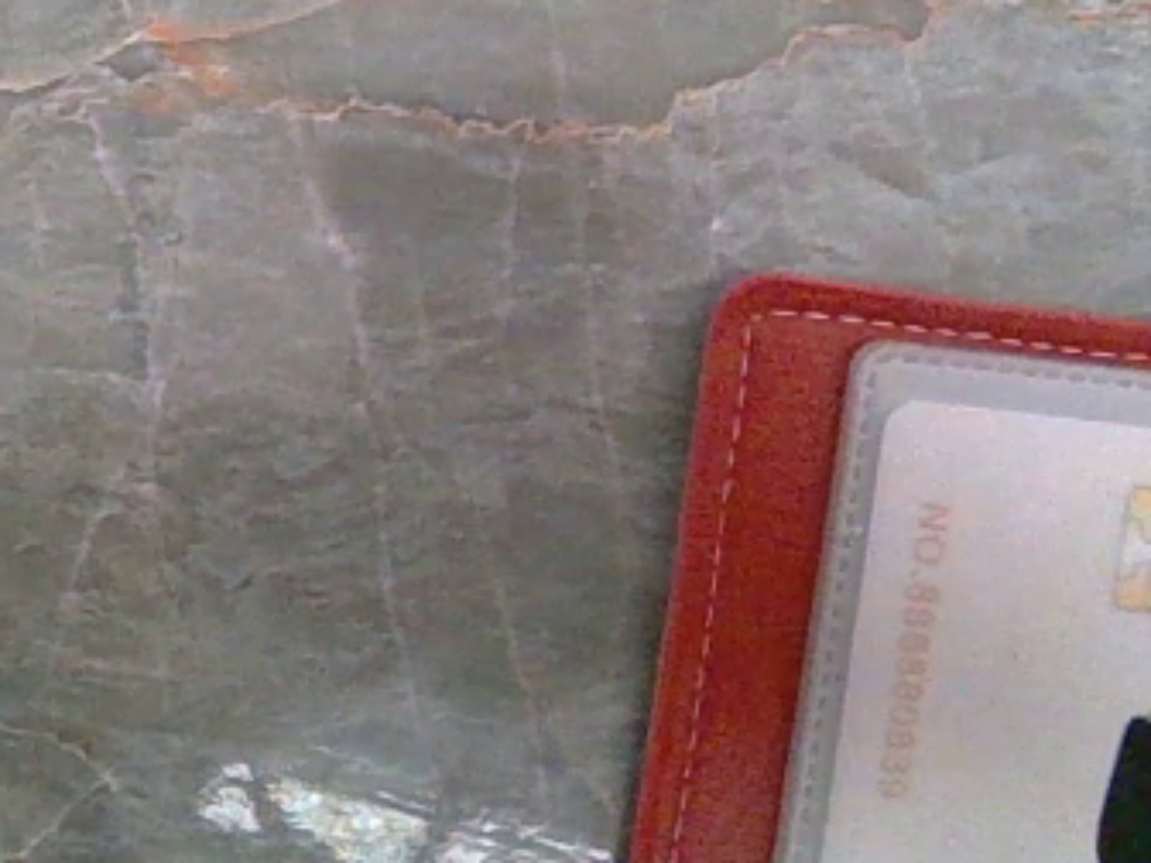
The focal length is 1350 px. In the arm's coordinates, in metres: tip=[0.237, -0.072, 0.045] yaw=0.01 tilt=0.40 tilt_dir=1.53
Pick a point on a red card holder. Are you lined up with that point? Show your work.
Red card holder: pixel (786, 337)
Going straight down, the gripper lands at: (436, 625)
Error right in the image ≈ 0.032 m
Error up in the image ≈ 0.029 m
Image right, in the arm's axes = (cos(yaw), sin(yaw)) = (cos(0.01), sin(0.01)) = (1.000, 0.010)
Image up, in the arm's axes = (-sin(yaw), cos(yaw)) = (-0.010, 1.000)
Move = error right * image right + error up * image up = 0.032 * (1.000, 0.010) + 0.029 * (-0.010, 1.000) = (0.032, 0.029) m
Goal = tip + move = (0.237, -0.072) + (0.032, 0.029) = (0.269, -0.043) m
Length of the move = sqrt(0.032^2 + 0.029^2) = 0.043 m
Lined up (within 0.02 m)? 0.043 >= 0.02, so no
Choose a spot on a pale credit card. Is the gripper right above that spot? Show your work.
Pale credit card: pixel (1073, 577)
Going straight down, the gripper lands at: (436, 625)
Error right in the image ≈ 0.057 m
Error up in the image ≈ 0.006 m
Image right, in the arm's axes = (cos(yaw), sin(yaw)) = (cos(0.01), sin(0.01)) = (1.000, 0.010)
Image up, in the arm's axes = (-sin(yaw), cos(yaw)) = (-0.010, 1.000)
Move = error right * image right + error up * image up = 0.057 * (1.000, 0.010) + 0.006 * (-0.010, 1.000) = (0.057, 0.007) m
Goal = tip + move = (0.237, -0.072) + (0.057, 0.007) = (0.294, -0.065) m
Length of the move = sqrt(0.057^2 + 0.007^2) = 0.057 m
Lined up (within 0.02 m)? 0.057 >= 0.02, so no
